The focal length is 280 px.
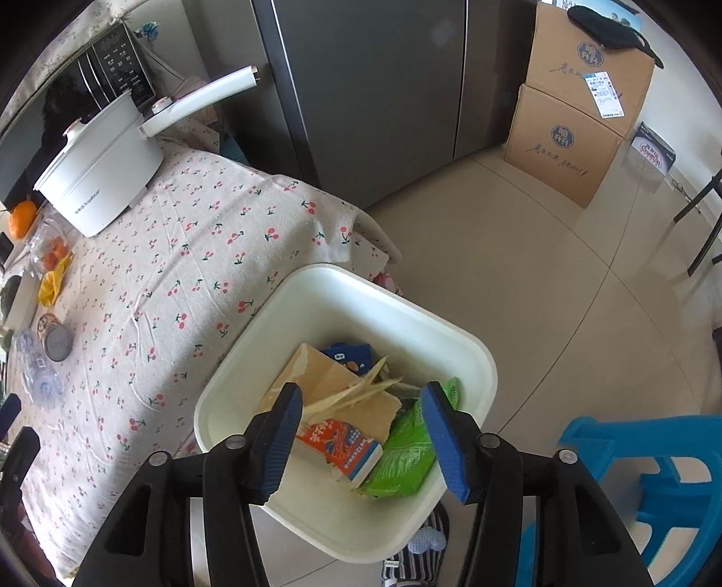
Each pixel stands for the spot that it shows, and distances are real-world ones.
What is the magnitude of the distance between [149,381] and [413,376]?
0.303 m

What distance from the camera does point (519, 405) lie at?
0.445 metres

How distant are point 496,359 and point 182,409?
0.507m

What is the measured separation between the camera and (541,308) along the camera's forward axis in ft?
1.694

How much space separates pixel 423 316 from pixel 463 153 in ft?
2.239

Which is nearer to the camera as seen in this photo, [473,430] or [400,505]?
[473,430]

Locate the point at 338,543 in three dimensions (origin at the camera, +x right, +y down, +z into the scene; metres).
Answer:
(-0.020, 0.184, 0.171)

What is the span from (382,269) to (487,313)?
30.2 centimetres

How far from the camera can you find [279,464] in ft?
0.250

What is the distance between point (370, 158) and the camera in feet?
1.589

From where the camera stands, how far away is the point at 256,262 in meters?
0.222

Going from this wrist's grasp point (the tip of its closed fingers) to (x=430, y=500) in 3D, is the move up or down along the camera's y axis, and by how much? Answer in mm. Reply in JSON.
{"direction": "down", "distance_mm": 106}

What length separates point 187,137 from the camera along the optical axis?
1.472 ft

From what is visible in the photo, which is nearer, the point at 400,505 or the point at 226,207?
the point at 400,505

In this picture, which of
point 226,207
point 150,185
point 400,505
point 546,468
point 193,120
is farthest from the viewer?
point 193,120

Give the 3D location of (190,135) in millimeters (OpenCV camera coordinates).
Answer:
(-399, -424, 448)

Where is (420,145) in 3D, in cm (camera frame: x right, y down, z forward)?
(13.3, -39.4, 53.9)

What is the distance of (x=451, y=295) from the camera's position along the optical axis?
0.546m

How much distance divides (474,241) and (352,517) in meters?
0.596

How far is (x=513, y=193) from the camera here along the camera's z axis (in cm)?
66.1

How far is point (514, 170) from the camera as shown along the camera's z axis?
70.8cm

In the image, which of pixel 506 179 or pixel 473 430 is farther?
pixel 506 179

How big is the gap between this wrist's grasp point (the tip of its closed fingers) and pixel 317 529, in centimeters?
15.5

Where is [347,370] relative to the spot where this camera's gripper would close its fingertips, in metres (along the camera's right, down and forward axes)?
(-0.020, 0.029, 0.213)

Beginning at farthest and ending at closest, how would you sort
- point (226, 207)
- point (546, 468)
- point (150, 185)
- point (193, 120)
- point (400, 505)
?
point (193, 120) → point (150, 185) → point (226, 207) → point (400, 505) → point (546, 468)

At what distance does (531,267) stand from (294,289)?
1.820 feet

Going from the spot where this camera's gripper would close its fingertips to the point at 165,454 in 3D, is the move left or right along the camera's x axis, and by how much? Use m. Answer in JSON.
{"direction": "left", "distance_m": 0.063}
